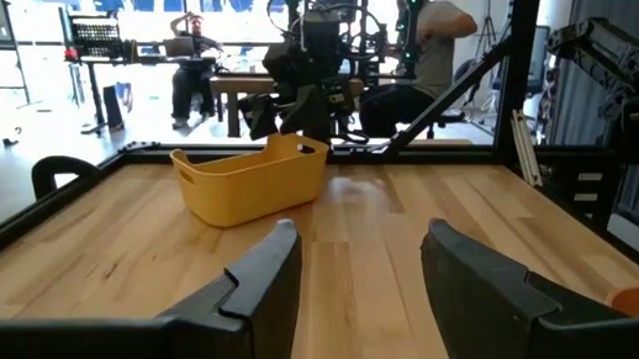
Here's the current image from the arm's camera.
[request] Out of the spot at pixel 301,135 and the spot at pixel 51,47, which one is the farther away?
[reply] The spot at pixel 51,47 sits farther back.
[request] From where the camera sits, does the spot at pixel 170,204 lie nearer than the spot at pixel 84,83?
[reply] yes
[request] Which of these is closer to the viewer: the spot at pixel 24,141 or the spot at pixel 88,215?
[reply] The spot at pixel 88,215 is nearer.
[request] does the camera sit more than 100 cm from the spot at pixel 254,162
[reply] no
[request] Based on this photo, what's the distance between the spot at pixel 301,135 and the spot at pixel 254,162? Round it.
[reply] 10 cm
